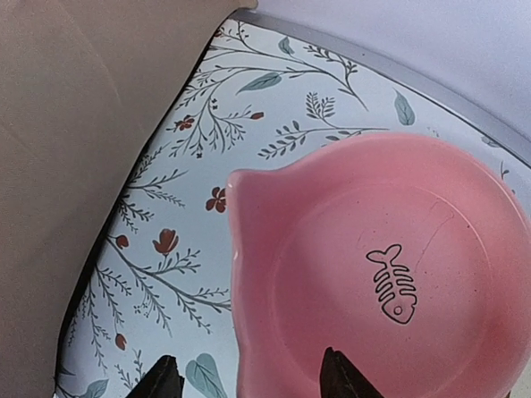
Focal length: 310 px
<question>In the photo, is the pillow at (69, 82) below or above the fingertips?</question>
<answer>Above.</answer>
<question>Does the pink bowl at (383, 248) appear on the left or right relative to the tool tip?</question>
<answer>Right.</answer>
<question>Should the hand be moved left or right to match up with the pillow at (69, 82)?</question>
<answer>Left.</answer>
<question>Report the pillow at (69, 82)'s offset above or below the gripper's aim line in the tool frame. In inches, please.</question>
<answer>Up: 3.7 inches.</answer>
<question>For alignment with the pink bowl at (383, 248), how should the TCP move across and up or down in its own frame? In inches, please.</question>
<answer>Right: 2.2 inches; up: 0.9 inches.</answer>
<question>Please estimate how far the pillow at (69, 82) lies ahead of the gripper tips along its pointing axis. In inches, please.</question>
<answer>3.8 inches.</answer>
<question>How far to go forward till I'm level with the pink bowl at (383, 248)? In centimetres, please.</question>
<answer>4.1 centimetres.</answer>
